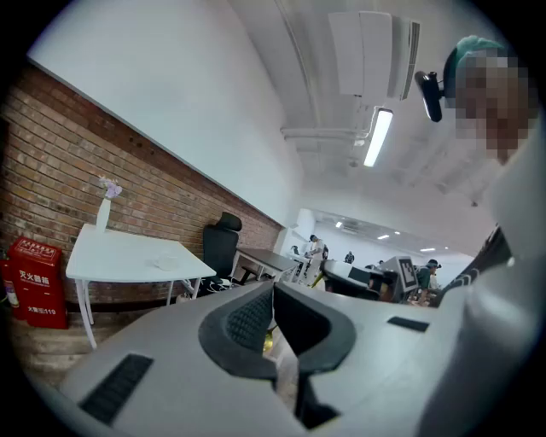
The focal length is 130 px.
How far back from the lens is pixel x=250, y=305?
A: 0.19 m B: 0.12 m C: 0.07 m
C
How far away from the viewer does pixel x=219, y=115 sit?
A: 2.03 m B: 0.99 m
B
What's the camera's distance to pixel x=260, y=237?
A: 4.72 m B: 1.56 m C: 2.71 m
C
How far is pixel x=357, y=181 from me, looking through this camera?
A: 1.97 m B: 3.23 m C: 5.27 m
B
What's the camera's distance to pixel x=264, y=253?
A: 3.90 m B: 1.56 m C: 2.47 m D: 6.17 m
C
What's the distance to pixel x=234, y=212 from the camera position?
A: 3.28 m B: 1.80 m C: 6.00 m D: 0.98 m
B
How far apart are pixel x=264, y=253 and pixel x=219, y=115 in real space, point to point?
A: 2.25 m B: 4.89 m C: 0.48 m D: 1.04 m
A
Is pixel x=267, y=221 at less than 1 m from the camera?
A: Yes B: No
B
